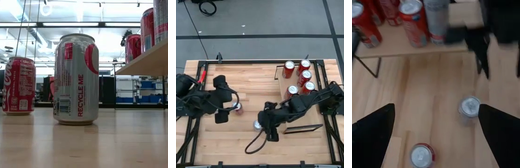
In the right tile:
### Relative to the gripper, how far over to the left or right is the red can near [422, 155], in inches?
0.6in left

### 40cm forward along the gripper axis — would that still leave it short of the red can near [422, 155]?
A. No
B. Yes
A.

